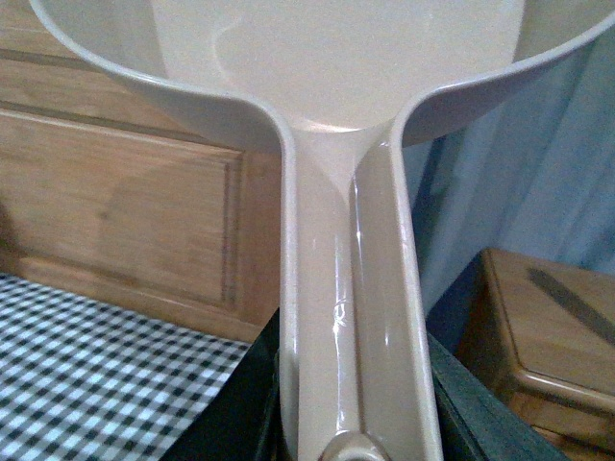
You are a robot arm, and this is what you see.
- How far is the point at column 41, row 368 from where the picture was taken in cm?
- 42.0 centimetres
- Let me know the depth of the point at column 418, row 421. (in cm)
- 6.6 centimetres
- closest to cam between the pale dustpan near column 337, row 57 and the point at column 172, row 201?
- the pale dustpan near column 337, row 57
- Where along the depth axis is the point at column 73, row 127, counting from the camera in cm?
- 46.8 centimetres
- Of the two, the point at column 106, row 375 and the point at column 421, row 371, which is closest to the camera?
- the point at column 421, row 371
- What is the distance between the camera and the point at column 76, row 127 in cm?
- 46.7 centimetres
